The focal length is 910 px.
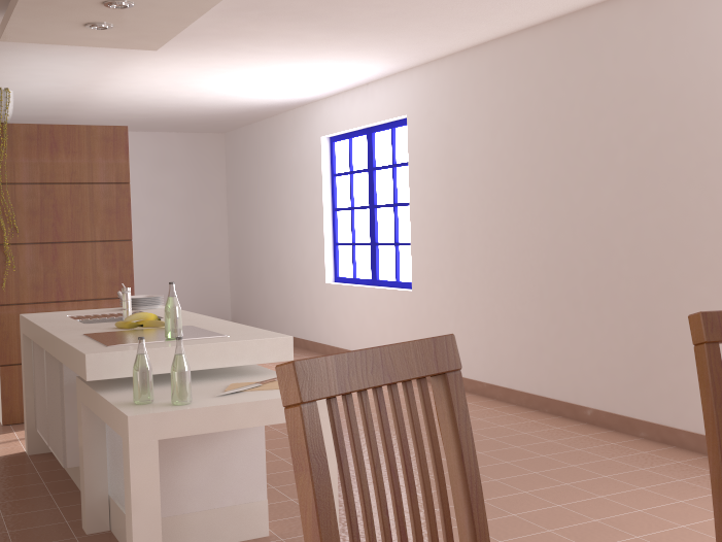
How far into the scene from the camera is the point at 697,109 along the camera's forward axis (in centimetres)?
468

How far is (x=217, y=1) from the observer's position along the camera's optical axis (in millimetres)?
4452

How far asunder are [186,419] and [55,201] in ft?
11.8

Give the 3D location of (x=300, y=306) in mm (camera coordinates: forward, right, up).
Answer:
(9613, -637, -373)

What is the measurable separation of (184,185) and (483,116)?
5834 mm

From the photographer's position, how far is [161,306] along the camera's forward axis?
18.1ft

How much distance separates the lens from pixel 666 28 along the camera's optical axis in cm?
484

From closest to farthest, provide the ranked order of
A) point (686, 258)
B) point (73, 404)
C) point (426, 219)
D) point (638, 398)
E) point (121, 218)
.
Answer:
point (73, 404)
point (686, 258)
point (638, 398)
point (121, 218)
point (426, 219)

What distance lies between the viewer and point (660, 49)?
4.88m

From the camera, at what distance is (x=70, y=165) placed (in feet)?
20.4

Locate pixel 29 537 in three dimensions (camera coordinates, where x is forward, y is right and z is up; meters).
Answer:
(3.80, -1.37, -1.10)

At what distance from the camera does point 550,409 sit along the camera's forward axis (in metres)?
5.89

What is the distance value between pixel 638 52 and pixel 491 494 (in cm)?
257

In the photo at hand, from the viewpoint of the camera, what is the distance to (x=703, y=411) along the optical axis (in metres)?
1.61

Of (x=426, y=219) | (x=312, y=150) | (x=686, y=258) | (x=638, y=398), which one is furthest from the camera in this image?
(x=312, y=150)

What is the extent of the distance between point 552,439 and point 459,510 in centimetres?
398

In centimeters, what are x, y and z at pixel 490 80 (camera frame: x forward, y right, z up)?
(631, 90, 132)

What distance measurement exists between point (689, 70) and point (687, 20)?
10.3 inches

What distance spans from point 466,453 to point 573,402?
452cm

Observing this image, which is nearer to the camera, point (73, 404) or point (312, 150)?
point (73, 404)

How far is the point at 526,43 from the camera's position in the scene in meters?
5.93

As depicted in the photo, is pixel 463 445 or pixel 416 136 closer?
pixel 463 445
